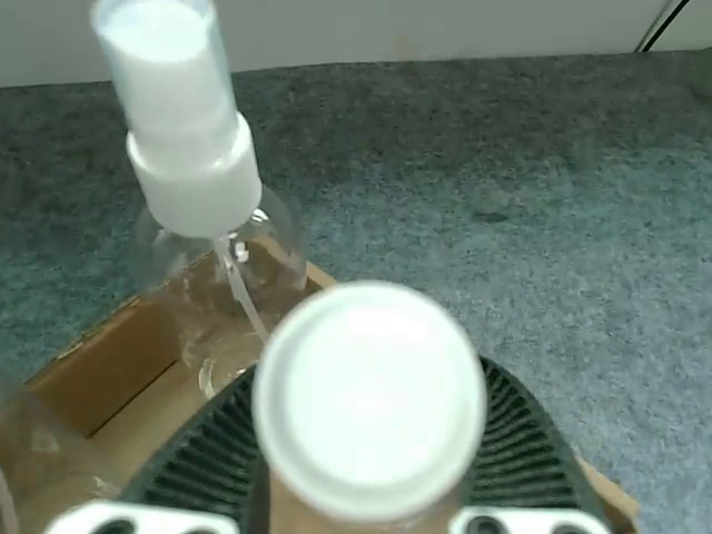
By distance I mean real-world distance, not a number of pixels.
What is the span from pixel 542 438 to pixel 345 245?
0.518ft

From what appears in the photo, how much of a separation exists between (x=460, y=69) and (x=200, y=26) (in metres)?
0.276

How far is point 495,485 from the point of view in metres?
0.084

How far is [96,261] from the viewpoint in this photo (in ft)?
0.705

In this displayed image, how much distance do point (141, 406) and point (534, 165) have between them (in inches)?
8.89

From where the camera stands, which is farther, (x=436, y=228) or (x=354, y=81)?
(x=354, y=81)

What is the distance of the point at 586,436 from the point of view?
7.58 inches

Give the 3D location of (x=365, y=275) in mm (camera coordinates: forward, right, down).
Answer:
(225, -2, 3)

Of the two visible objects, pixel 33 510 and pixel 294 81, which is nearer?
pixel 33 510

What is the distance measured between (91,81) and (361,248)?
184 mm

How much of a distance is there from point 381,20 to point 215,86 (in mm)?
245

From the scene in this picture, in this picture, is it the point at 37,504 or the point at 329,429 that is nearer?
the point at 329,429

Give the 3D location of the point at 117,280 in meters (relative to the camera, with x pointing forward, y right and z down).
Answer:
(0.211, -0.105, 0.005)

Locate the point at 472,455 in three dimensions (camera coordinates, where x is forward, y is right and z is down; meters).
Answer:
(0.090, 0.018, 0.033)

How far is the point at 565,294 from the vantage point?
23.0cm

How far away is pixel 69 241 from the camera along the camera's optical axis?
0.719 feet

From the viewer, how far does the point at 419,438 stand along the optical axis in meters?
0.090

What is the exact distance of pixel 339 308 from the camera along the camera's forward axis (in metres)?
0.095

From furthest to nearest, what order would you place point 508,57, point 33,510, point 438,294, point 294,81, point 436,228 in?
point 508,57
point 294,81
point 436,228
point 438,294
point 33,510

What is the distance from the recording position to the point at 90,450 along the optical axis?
6.63 inches

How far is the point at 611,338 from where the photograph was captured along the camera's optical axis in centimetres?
21.9

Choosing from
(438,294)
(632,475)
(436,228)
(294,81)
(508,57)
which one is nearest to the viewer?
(632,475)

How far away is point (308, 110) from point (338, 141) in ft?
0.096
